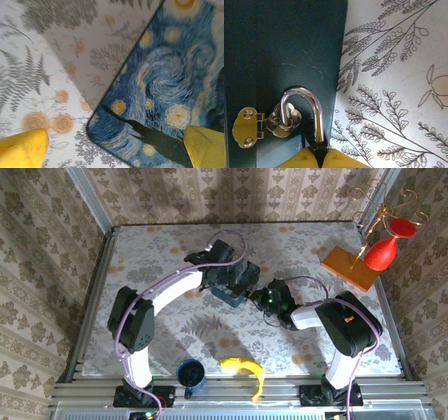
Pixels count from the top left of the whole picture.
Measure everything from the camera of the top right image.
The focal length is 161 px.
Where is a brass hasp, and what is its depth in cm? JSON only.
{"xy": [253, 127], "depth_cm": 8.2}
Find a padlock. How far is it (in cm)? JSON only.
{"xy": [319, 119], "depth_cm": 8.4}
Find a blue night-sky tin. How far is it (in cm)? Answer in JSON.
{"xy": [275, 49], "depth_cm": 7.8}
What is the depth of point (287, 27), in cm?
8.0
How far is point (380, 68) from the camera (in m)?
0.090
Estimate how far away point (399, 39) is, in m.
0.080
